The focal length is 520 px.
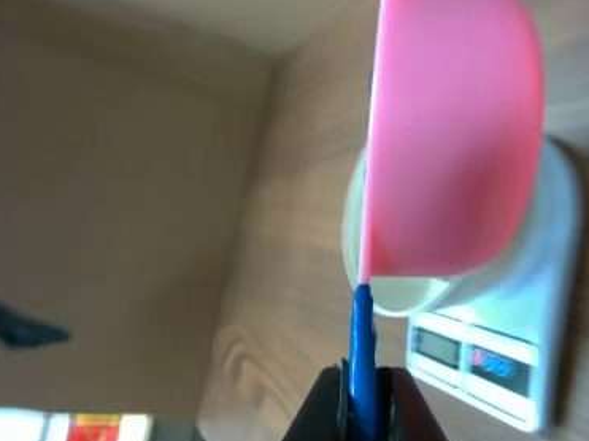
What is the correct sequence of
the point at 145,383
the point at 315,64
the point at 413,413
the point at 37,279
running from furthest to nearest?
the point at 145,383 → the point at 37,279 → the point at 315,64 → the point at 413,413

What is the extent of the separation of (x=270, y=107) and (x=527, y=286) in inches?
31.85

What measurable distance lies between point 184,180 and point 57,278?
28.6 centimetres

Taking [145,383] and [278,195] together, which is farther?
[145,383]

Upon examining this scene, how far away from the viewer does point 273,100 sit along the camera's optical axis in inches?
41.58

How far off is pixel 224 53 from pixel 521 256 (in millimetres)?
888

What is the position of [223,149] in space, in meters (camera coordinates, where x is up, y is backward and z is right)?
(0.146, -1.088, -0.142)

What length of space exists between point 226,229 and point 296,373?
449 mm

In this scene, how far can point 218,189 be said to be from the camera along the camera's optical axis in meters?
1.087

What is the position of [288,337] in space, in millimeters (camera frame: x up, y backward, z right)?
(-170, -767, -6)

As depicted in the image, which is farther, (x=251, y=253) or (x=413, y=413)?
(x=251, y=253)

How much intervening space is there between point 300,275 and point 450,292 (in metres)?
0.461

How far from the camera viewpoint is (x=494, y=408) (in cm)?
35.9

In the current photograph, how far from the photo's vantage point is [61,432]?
2.391 meters

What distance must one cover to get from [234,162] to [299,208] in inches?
12.54

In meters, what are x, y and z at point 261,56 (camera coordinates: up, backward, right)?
(0.344, -1.086, -0.066)

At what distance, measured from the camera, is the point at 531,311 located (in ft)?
1.105

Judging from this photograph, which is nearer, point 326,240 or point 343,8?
point 326,240

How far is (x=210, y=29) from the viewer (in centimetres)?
100.8

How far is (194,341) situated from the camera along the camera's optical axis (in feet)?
3.566

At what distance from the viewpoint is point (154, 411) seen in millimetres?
1074

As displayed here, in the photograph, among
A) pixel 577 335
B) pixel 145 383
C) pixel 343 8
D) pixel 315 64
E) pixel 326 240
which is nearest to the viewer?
pixel 577 335

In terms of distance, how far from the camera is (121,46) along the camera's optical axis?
3.346 ft
